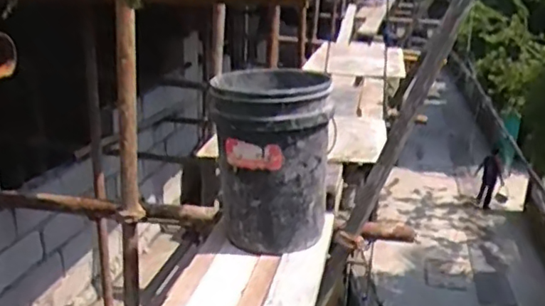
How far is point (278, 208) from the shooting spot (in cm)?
128.3

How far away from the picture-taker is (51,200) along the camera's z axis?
1505 mm

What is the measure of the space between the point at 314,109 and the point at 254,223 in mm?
308

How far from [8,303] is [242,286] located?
1865 millimetres

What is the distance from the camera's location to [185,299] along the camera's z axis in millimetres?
1133

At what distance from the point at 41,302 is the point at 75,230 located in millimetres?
372

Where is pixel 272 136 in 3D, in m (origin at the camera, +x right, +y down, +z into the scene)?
(-0.001, -0.036, 1.221)

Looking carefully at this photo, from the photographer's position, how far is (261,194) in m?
1.283

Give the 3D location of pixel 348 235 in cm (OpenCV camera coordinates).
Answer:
(20.1, 21.8, 150.3)

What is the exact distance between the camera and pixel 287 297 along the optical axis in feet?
3.729

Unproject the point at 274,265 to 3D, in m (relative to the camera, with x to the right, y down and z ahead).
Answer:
(0.006, 0.252, 1.264)

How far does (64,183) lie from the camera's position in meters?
2.706

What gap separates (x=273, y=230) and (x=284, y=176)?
0.153m

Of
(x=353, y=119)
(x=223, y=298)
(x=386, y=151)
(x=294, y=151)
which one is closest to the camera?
(x=223, y=298)

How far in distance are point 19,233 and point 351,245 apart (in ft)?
5.381

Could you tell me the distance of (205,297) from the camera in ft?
3.717

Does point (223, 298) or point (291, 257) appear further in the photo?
point (291, 257)

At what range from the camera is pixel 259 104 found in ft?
3.865

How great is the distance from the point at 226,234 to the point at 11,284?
65.14 inches

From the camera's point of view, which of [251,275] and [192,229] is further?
[192,229]

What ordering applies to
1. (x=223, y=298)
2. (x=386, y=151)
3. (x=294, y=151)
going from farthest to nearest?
(x=386, y=151)
(x=294, y=151)
(x=223, y=298)

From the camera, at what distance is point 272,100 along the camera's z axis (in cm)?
118.3

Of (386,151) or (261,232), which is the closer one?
(261,232)
